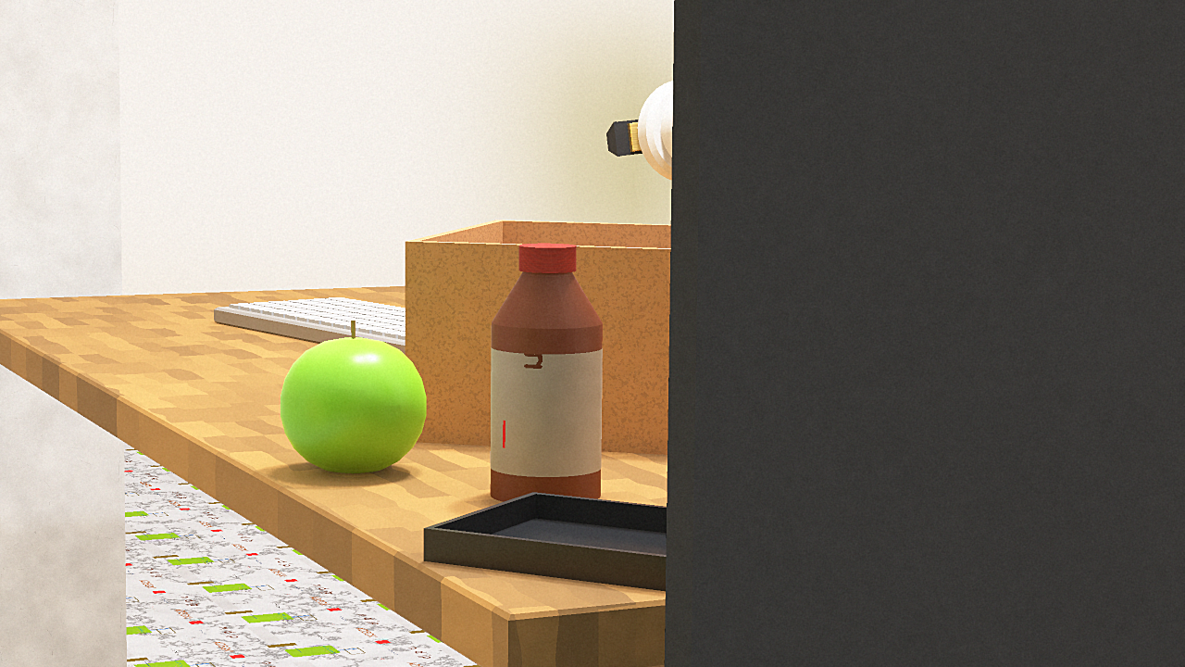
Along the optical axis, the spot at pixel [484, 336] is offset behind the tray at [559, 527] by 0.248 metres.
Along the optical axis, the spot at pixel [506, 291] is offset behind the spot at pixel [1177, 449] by 0.503 metres.
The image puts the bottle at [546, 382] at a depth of 1.194 metres.
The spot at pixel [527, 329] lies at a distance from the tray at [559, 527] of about 0.115 metres.
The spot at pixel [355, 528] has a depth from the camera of 1.140 metres.
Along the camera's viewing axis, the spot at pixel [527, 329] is 1.193 metres out.
